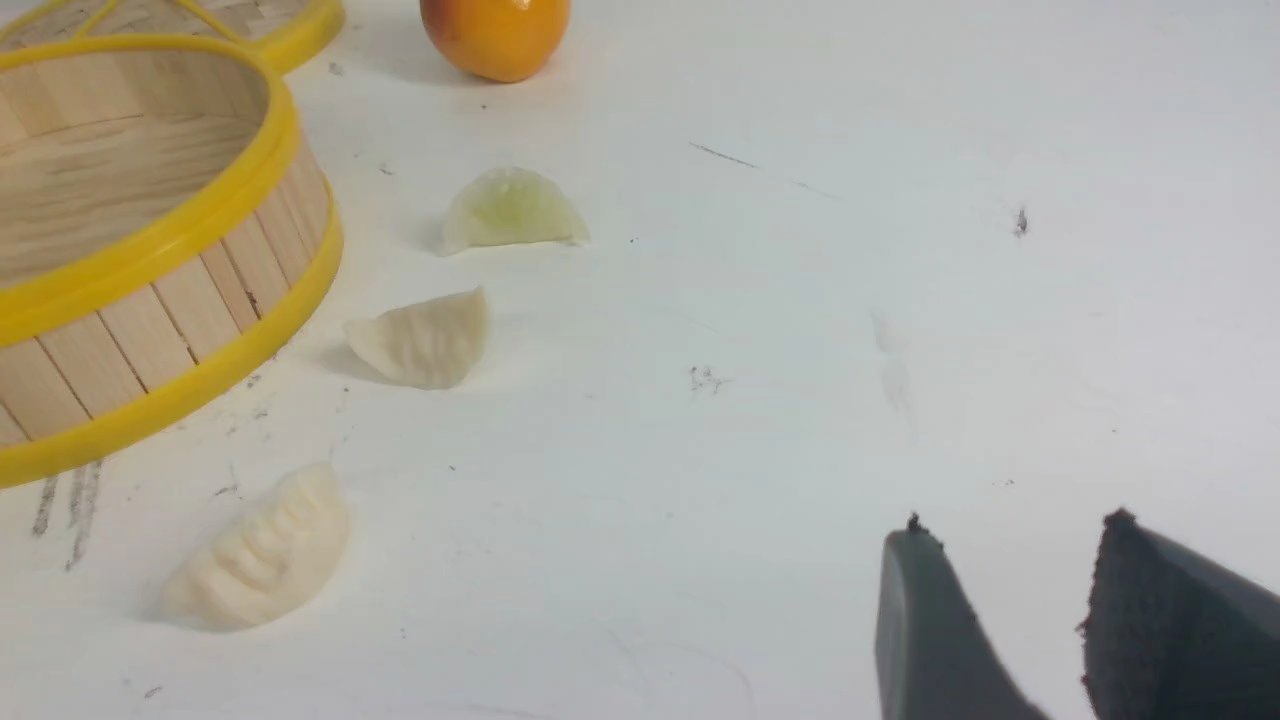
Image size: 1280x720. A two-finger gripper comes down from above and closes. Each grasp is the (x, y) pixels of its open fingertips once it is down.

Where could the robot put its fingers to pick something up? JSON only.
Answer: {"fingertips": [[333, 347], [510, 363]]}

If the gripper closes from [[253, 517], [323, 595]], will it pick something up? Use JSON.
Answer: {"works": true}

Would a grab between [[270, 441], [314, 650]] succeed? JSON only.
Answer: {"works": true}

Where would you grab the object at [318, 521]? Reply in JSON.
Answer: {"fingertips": [[270, 456], [319, 634]]}

